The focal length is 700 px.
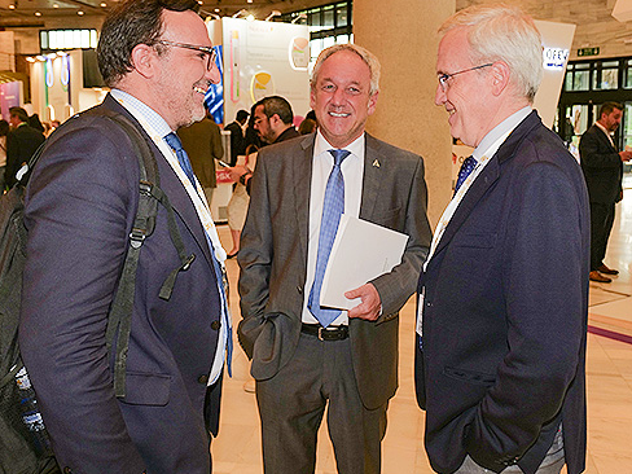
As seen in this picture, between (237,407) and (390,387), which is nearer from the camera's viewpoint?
(390,387)

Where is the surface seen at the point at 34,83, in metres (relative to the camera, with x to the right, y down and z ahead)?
(-8.59, -4.68, 21.28)

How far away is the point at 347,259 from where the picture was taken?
7.45 ft

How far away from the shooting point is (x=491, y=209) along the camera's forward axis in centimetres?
160

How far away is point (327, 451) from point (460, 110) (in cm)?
239

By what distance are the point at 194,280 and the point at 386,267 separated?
1053mm

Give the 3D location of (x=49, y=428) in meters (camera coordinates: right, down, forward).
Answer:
(-0.50, 0.36, 1.32)

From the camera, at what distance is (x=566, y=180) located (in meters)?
1.51

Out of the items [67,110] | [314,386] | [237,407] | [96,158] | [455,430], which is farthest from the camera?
[67,110]

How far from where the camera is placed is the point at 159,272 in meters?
1.46

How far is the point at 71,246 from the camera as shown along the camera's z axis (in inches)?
50.3

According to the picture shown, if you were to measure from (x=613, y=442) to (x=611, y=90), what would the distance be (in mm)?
16707

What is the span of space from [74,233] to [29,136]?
9.10m

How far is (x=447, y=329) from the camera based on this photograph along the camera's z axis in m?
1.68

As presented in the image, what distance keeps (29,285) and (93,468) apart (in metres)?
0.37

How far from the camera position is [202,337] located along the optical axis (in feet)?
5.18

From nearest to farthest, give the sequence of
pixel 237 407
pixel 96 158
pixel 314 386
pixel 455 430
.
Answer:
pixel 96 158
pixel 455 430
pixel 314 386
pixel 237 407

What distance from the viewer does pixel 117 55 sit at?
61.4 inches

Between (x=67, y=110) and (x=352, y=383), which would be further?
(x=67, y=110)

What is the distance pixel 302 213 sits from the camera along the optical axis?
245cm

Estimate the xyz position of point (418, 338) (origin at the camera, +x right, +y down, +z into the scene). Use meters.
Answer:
(0.28, 0.28, 1.91)

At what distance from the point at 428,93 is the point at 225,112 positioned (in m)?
6.13

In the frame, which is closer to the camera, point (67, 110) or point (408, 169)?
point (408, 169)
